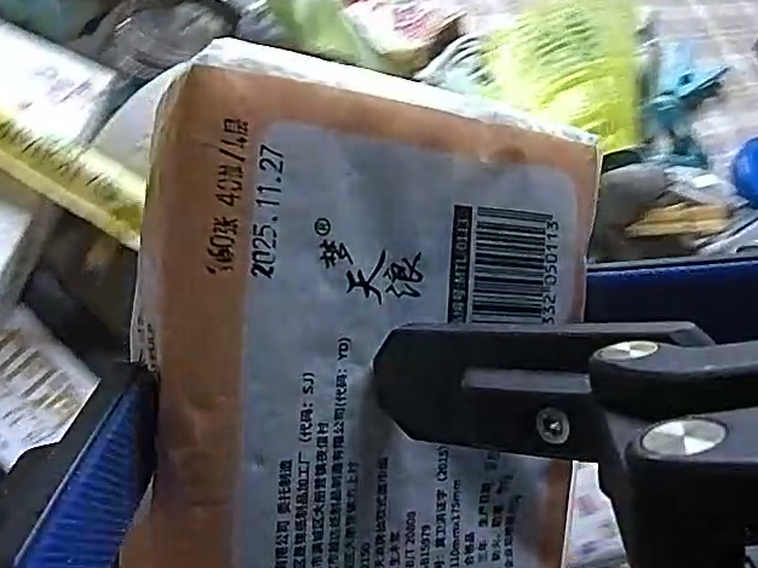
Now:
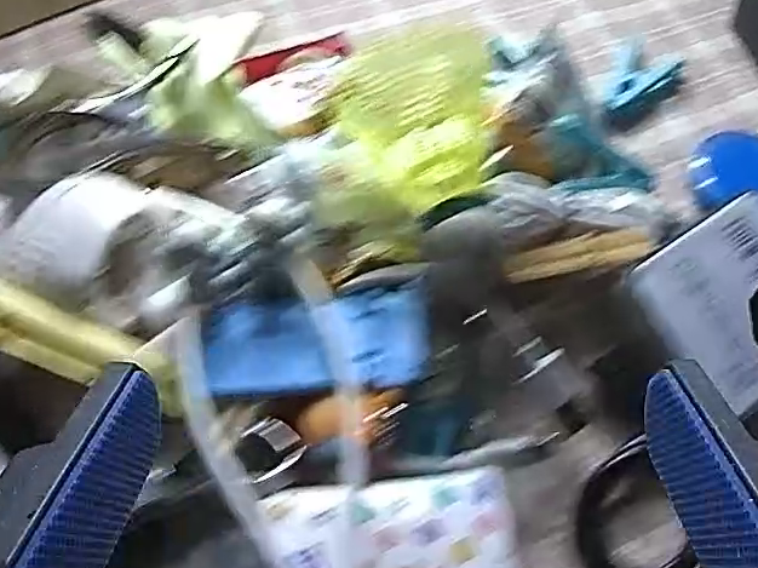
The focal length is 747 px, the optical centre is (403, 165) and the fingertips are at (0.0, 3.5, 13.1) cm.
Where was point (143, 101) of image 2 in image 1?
out of view
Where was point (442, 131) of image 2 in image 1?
[603, 86]
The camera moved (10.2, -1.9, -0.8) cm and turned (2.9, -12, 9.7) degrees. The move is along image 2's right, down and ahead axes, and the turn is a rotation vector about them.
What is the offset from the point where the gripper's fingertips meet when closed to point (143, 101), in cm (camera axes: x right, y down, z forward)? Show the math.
Match in image 1: out of view, so can't triangulate
Estimated depth ≈ 29.5 cm
Right of the camera ≈ -10.8 cm
Down from the camera ≈ -2.6 cm
Offset = (right, down, depth) - fingertips = (-10.8, -2.6, 29.5) - (0.0, 3.5, 13.1) = (-10.8, -6.1, 16.4) cm
Would closing now pinch that exact spot? no
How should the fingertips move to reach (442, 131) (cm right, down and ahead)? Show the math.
Match in image 1: (603, 86)
Lens distortion: small
Without the rotation = (603, 86) rotated by (-2.9, 12, -9.7) degrees = (766, 70)
Shift in x = 766 - 442 = 324 px
Pixels from centre = 766 - 403 = 363 px
Depth = (focal length * move right - pixels from centre * move ahead) / shift = (747 * 10.2 - 363 * (-0.8)) / 324 = (7619.4 - (-290.4)) / 324 = 7909.8 / 324 = 24.4 cm
Right of the camera = (x - centre x) * depth / focal length = (442 - 403) * 24.4 / 747 = 1.3 cm
Down from the camera = (y - centre y) * depth / focal length = (131 - 165) * 24.4 / 747 = -1.1 cm
Offset = (right, down, depth) - fingertips = (1.3, -1.1, 24.4) - (0.0, 3.5, 13.1) = (1.3, -4.6, 11.3) cm
Would closing now pinch that exact spot? no
